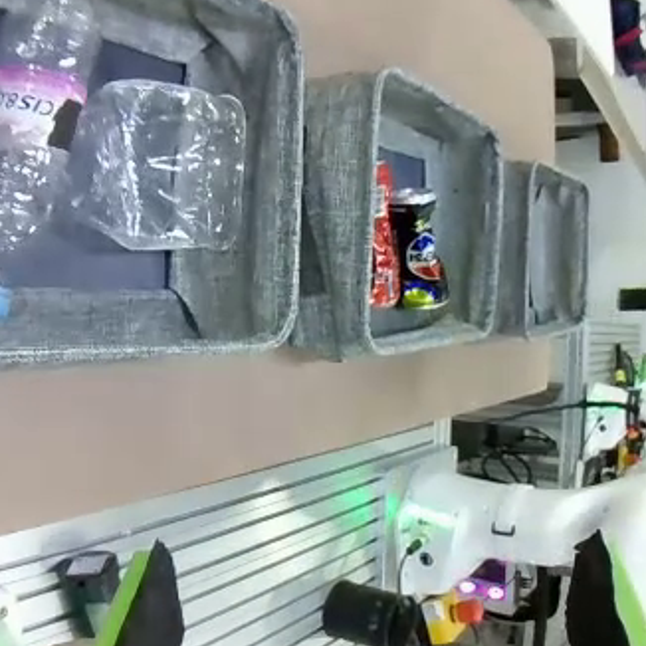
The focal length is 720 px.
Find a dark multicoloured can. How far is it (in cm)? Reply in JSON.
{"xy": [425, 282], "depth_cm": 68.3}
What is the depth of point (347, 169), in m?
0.51
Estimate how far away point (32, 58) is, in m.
0.31
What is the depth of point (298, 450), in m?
0.60
